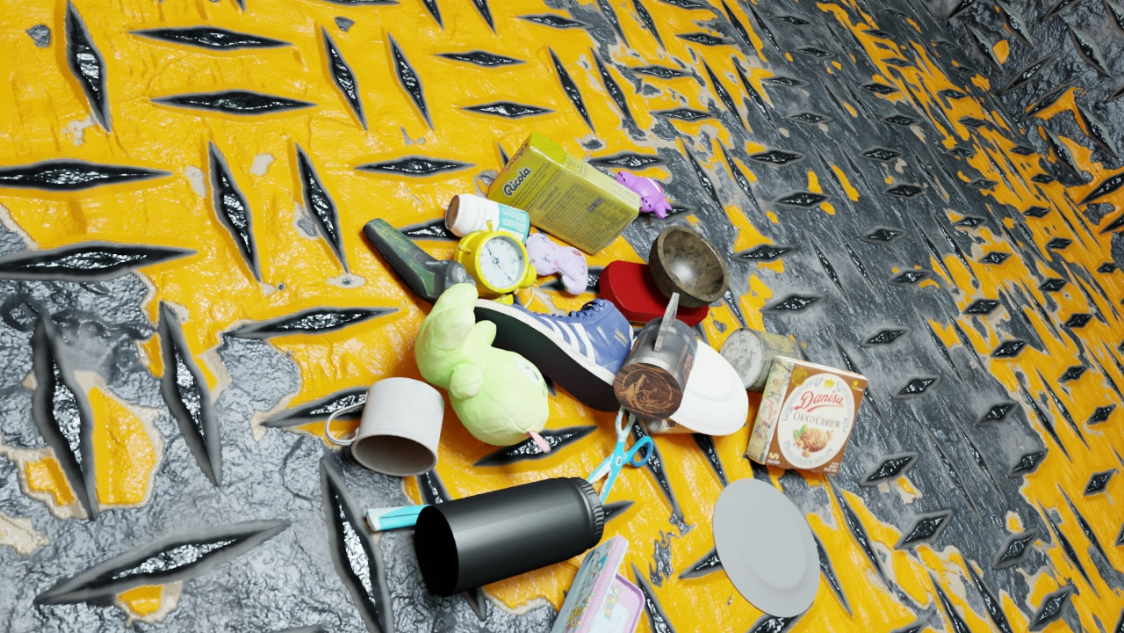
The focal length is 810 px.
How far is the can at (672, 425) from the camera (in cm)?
104.2
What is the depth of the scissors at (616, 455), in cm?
96.1
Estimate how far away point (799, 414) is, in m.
1.092
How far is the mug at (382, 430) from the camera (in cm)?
80.1
